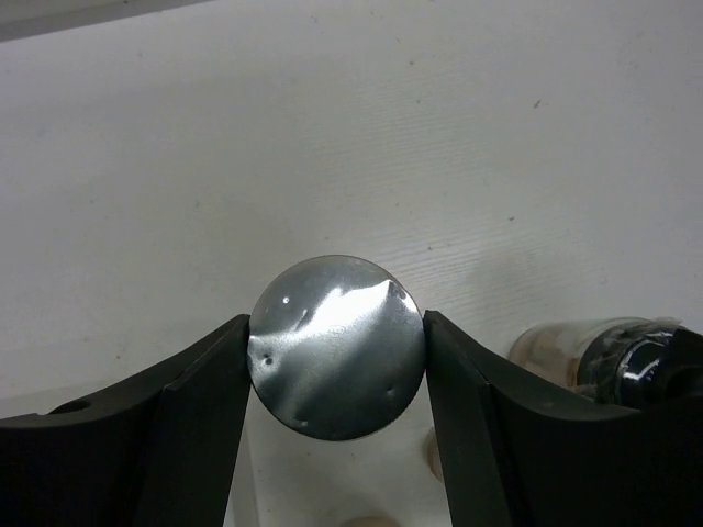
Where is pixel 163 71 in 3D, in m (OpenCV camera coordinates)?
(-0.143, -0.147, 0.322)

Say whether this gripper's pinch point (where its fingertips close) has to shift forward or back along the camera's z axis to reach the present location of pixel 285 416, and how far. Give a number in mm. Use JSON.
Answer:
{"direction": "back", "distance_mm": 24}

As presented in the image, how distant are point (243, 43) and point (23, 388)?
0.286 meters

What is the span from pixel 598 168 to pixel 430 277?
0.146 metres

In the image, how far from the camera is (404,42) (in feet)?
1.068

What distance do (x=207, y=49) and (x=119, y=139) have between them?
0.310 feet

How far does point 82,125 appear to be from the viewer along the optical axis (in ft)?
1.029

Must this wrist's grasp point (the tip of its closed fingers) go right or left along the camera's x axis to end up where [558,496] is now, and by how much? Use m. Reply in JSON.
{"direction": "right", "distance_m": 0.033}

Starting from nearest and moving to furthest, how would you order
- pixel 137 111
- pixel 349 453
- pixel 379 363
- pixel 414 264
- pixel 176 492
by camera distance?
pixel 176 492
pixel 379 363
pixel 349 453
pixel 414 264
pixel 137 111

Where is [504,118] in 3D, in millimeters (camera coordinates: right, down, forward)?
(110, -109, 313)

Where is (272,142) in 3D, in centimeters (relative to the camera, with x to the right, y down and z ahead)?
(-5.8, -9.0, 31.0)

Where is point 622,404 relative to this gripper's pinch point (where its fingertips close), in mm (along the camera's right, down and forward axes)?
(112, 35, 21)

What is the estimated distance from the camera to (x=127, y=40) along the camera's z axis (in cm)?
32.7

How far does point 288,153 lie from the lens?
0.308 m

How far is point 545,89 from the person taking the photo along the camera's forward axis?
0.318 metres

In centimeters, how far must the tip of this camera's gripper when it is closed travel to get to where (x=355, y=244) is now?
15.1

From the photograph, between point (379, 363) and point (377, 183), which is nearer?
point (379, 363)

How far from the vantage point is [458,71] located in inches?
12.62

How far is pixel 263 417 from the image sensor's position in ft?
0.901

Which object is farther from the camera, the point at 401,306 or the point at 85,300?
the point at 85,300

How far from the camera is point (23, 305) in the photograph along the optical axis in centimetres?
28.9

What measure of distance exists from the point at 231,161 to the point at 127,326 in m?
0.133

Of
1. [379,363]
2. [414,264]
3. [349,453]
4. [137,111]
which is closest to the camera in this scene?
[379,363]

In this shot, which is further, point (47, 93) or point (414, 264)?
point (47, 93)

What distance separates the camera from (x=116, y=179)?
1.002ft

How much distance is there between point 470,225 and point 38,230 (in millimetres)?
301
